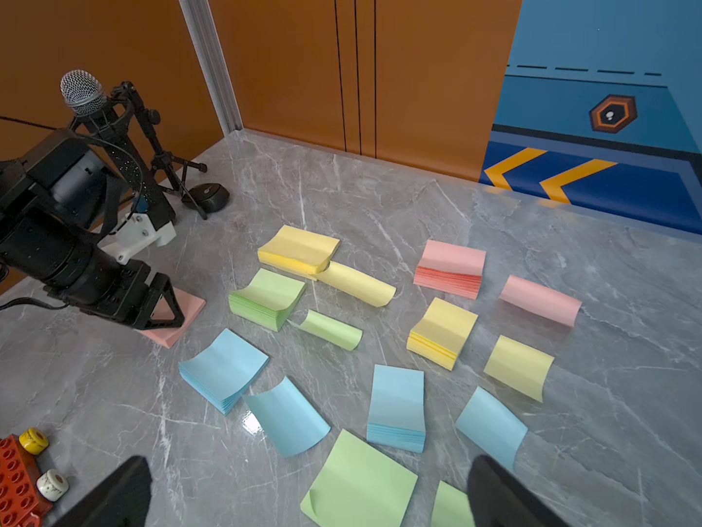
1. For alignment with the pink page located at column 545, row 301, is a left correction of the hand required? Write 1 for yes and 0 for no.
0
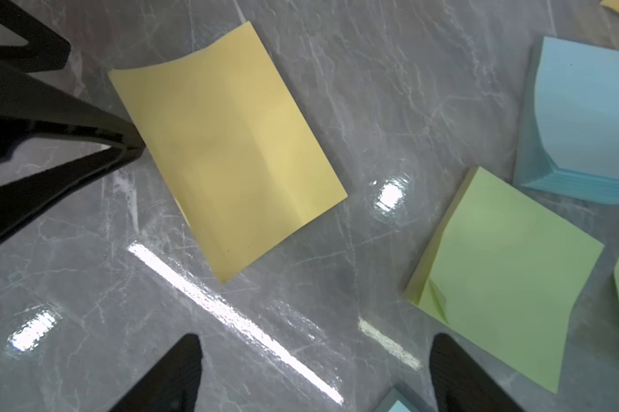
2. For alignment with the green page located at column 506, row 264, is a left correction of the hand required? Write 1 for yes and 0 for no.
0
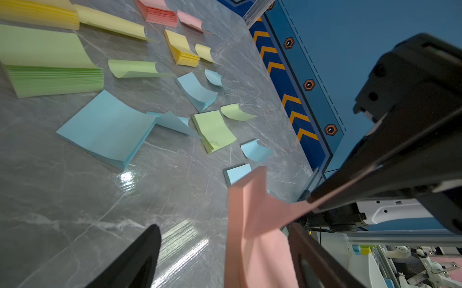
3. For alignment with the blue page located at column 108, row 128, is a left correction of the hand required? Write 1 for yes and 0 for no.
1
